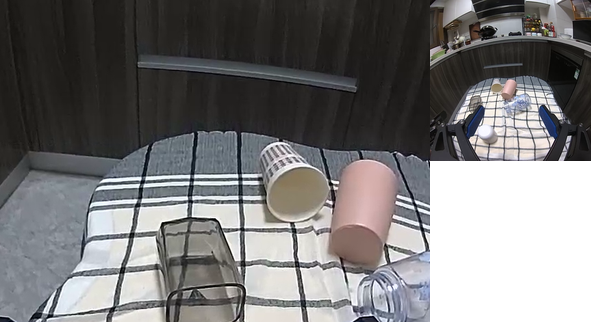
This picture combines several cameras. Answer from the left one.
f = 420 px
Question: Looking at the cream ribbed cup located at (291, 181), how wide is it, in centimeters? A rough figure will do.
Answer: 9

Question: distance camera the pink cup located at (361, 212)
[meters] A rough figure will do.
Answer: 0.41

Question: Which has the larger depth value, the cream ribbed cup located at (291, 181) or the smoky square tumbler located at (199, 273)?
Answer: cream ribbed cup

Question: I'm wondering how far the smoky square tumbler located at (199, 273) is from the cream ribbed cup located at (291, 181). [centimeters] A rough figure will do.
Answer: 16

